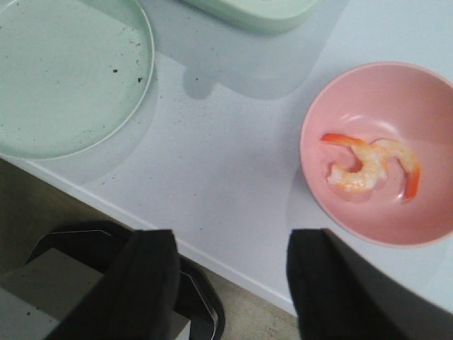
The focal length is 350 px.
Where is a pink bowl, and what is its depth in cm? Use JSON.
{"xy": [395, 100], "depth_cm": 29.0}
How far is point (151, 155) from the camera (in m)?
0.311
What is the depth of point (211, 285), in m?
1.036
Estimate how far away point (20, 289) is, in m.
0.680
